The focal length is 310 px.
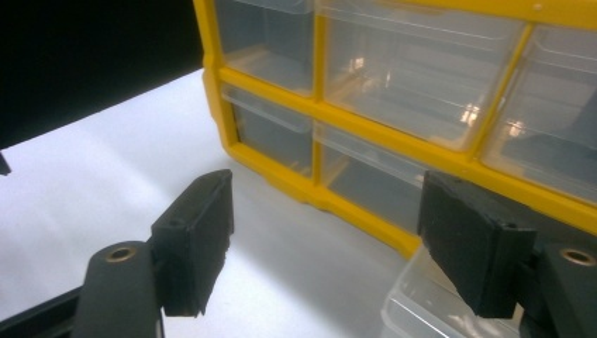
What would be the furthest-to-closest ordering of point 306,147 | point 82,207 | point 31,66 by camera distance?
point 31,66
point 82,207
point 306,147

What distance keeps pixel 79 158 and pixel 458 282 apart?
0.452m

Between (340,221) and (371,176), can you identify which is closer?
(371,176)

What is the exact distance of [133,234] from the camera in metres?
0.304

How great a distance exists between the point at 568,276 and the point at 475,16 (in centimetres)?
14.1

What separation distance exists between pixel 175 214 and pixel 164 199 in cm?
29.2

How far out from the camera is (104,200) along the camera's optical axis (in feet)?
1.110

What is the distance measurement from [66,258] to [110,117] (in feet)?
0.835

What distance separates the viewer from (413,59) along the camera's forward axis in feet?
0.625

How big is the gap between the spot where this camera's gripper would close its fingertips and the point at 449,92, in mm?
122

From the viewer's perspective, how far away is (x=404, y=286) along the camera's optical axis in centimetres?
16.1

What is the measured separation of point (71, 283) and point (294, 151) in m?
0.232

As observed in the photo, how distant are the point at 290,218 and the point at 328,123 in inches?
4.49

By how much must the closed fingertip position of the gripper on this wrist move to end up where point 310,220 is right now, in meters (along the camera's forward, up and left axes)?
(0.199, -0.046, -0.004)

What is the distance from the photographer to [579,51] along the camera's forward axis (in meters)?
0.135

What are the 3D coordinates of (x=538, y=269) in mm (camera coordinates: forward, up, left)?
(65, -21, -51)

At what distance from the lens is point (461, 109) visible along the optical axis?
18.5 cm

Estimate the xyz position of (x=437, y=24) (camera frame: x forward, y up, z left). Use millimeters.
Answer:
(164, 78, -75)

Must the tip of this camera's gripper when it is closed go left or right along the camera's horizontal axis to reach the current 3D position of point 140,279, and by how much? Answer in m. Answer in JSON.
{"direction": "left", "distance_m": 0.039}

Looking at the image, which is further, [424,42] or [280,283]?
[280,283]

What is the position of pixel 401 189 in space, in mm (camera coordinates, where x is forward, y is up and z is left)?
(250, -17, -85)

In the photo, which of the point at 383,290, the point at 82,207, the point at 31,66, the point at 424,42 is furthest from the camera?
the point at 31,66

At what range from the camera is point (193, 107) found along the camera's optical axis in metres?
0.484

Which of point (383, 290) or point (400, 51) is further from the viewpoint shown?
point (383, 290)

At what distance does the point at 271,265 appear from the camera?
10.82 inches

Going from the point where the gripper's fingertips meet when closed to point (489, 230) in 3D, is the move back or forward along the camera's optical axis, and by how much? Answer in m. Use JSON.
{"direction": "back", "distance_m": 0.043}

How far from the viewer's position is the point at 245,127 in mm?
348
